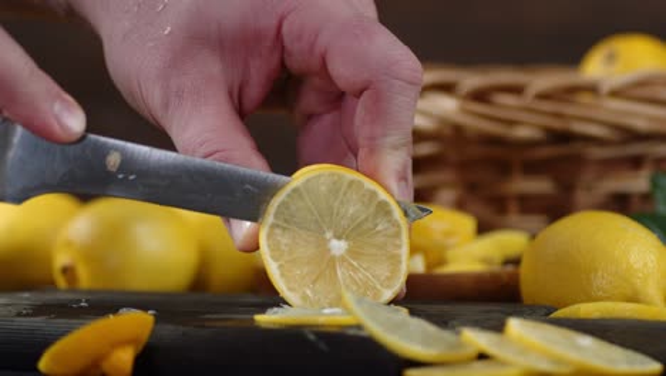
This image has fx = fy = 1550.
1. Compared with the lemon slice at pixel 310,316, is the whole lemon at pixel 125,248 farther from the camera?
Yes
2. The surface at 510,110 is how far from the camera?
87.9 centimetres
3. For the surface at 500,120 and the surface at 32,81, which is farther from the camera?
The surface at 500,120
4. distance camera the surface at 392,87
64.1 centimetres
